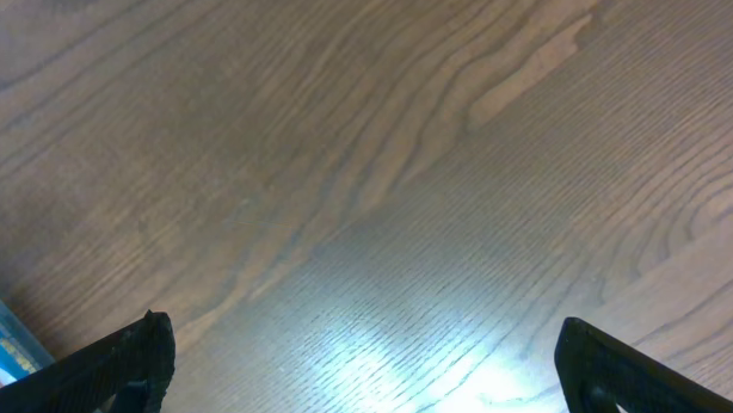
For this image, determine the depth of the surface at 302,389. No need to be exact.
I'd say 326 mm.
Depth to the surface at 365,219, please. No need to be exact.
Roughly 307 mm.
dist the surface at 288,374 to the surface at 365,219? No need to be exact.
They're about 147 mm apart.
I want to know how far the surface at 117,55 is from the camera. No need to be exact.
The camera is 289 mm from the surface at 117,55.
